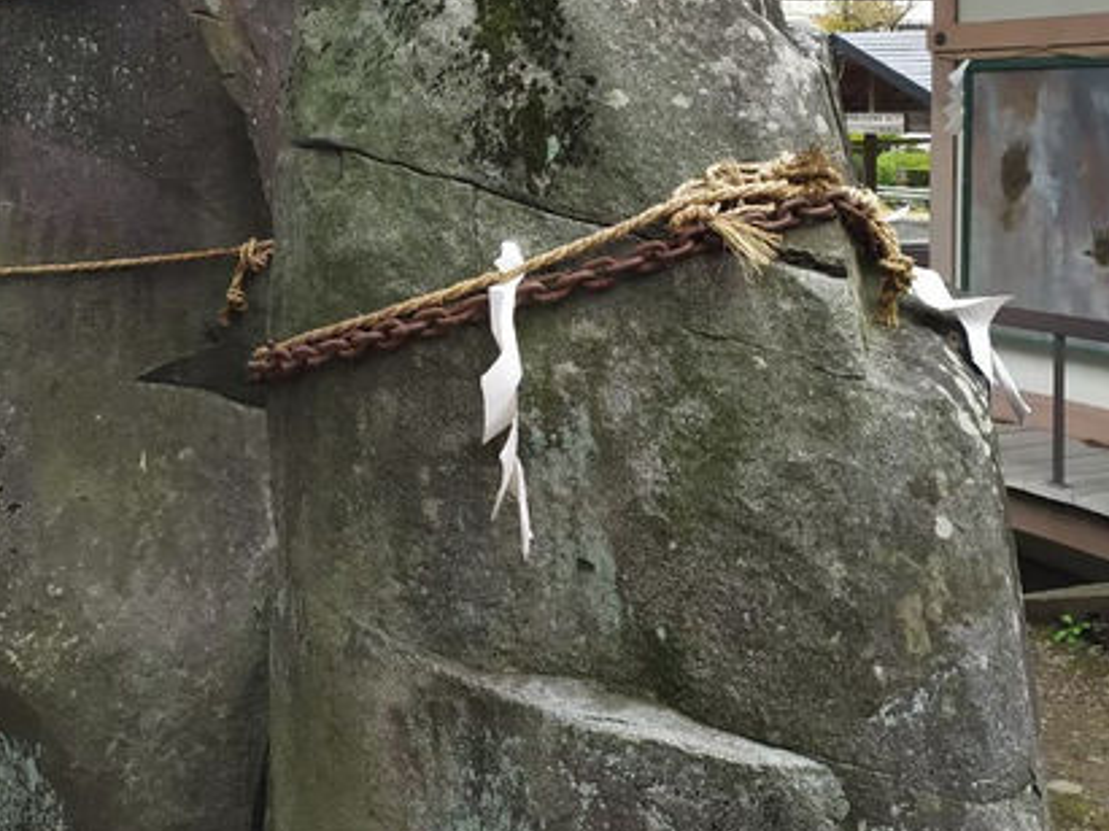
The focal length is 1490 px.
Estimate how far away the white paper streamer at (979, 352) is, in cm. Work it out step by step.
Edges: (912, 277), (1029, 409)
Real size ≈ 30.6 cm
Size in the image = √((1029 − 912)² + (409 − 277)²) = 176 px
Depth = focal length × real size / size in the image = 1490 × 30.6 / 176 = 259.1 cm
